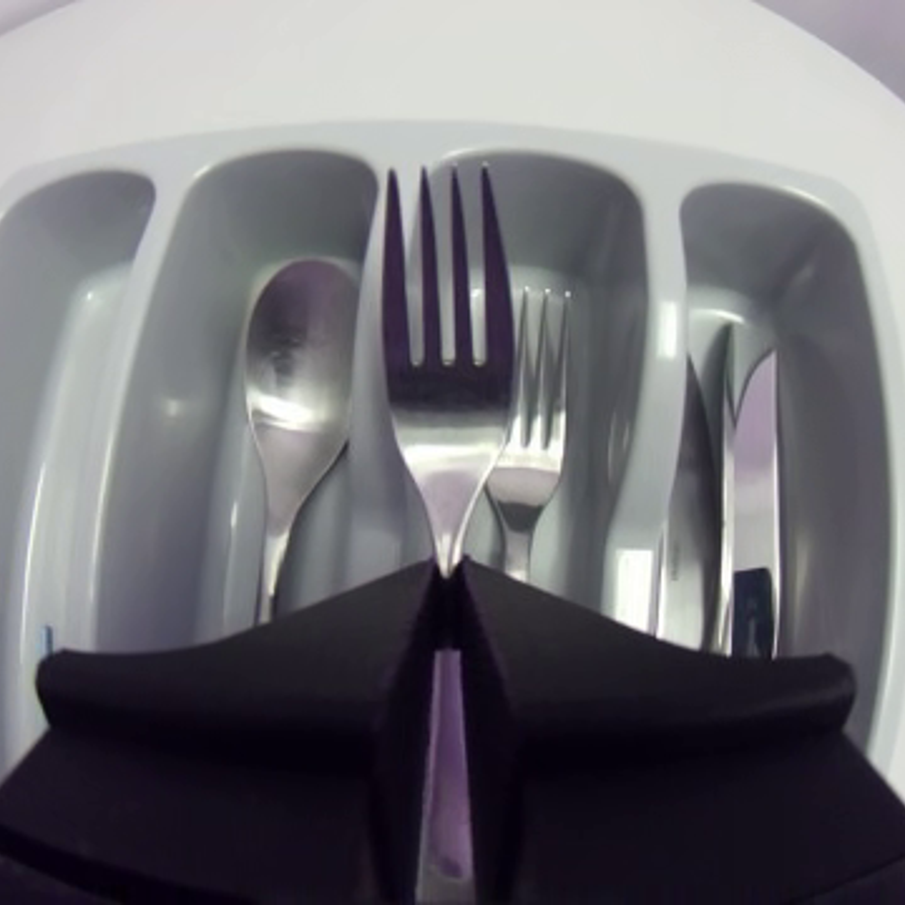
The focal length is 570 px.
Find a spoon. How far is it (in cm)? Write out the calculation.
Location: (290, 353)
Opposite edges: (283, 560), (306, 257)
Apparent size = √((306 − 283)² + (560 − 257)²) = 304 px
Real size ≈ 9.0 cm
Depth = focal length × real size ÷ apparent size = 570 × 9.0 ÷ 304 = 16.9 cm
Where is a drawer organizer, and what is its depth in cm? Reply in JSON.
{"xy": [1, 353], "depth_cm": 15.2}
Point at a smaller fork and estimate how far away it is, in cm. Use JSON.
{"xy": [531, 400], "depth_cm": 16.3}
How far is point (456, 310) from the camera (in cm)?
11.2
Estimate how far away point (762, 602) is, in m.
0.146
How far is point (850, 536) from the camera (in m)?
0.119
